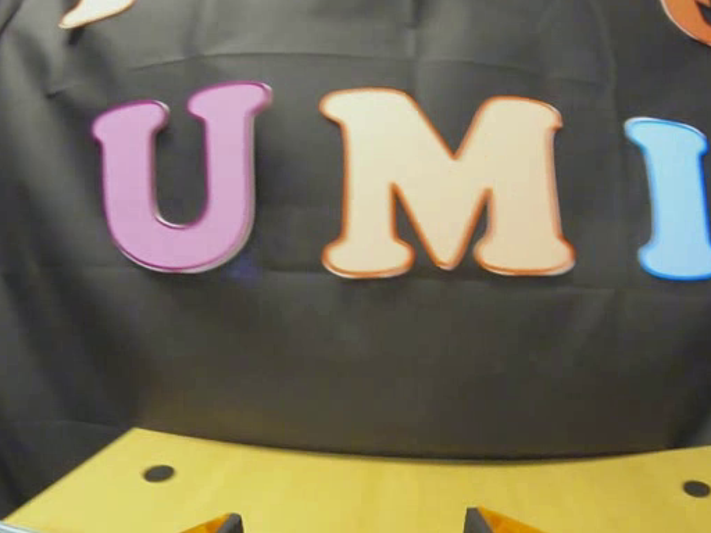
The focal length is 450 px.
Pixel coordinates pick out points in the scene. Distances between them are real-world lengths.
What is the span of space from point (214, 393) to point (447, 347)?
37.0 centimetres

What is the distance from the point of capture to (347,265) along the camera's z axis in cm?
59.4

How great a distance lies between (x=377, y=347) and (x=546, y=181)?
0.352 m

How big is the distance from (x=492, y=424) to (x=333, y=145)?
0.508 m

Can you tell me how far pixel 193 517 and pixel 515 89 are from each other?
0.782 metres

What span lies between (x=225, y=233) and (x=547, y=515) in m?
0.608

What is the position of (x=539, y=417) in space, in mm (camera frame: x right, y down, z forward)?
(282, 251, 596)

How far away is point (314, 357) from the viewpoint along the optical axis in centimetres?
61.6

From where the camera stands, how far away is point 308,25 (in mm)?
576

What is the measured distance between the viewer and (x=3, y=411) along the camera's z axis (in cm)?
65.3

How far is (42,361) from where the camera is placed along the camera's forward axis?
682 millimetres

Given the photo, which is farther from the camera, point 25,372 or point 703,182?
point 25,372

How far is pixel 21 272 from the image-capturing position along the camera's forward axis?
0.661 metres

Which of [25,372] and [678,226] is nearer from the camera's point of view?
[678,226]

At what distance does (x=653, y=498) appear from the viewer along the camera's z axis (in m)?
0.427

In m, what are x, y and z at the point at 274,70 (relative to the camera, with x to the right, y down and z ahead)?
(-0.114, -0.327, 0.581)

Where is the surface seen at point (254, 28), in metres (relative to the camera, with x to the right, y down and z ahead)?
(-0.149, -0.423, 0.582)

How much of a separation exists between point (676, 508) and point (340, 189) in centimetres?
67.9

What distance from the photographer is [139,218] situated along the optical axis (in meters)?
0.618

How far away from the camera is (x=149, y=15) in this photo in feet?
1.963
